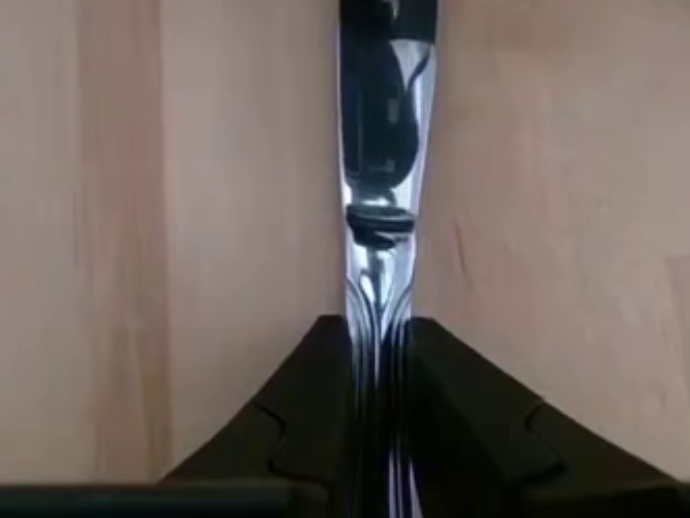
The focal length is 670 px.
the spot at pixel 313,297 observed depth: 11.1 centimetres.
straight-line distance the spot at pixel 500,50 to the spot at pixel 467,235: 3.7 centimetres.
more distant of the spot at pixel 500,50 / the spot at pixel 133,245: The spot at pixel 500,50.
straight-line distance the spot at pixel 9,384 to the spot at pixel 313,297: 4.9 centimetres.
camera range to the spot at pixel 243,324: 10.8 centimetres.
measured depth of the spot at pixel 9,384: 10.0 centimetres.
